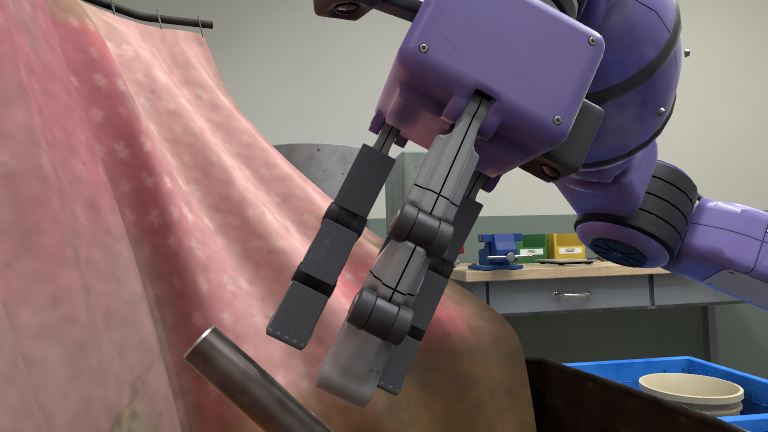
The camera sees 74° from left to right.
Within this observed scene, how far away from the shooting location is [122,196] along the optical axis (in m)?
0.451

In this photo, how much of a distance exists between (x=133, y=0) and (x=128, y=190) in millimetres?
2181

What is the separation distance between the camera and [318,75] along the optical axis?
2.348 metres

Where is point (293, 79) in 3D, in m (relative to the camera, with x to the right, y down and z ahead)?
(-0.414, -0.625, 2.327)

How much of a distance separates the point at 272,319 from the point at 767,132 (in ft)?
10.854

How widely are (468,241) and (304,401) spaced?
2.018 meters

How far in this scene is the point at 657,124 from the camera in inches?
13.93

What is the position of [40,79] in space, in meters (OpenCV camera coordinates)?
(-0.255, -0.101, 0.378)

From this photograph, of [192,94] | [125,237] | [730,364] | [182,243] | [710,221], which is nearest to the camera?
[125,237]

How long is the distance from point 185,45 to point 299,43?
1.838m

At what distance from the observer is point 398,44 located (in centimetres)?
242.1

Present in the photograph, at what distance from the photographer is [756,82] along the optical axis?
2.749 meters

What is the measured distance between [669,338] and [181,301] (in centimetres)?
273.3

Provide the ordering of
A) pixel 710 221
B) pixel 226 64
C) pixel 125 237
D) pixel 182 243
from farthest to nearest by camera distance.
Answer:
pixel 226 64, pixel 710 221, pixel 182 243, pixel 125 237

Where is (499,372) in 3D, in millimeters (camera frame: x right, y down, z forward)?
(115, 156, 506)

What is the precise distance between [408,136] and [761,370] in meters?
3.199

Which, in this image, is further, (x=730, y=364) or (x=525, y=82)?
(x=730, y=364)

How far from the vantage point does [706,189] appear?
2659mm

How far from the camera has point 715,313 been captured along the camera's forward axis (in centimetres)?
250.1

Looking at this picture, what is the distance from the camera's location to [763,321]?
267.0 centimetres

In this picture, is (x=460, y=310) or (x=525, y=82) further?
(x=460, y=310)

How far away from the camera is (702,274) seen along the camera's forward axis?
49.8 cm

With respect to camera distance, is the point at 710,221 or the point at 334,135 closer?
the point at 710,221
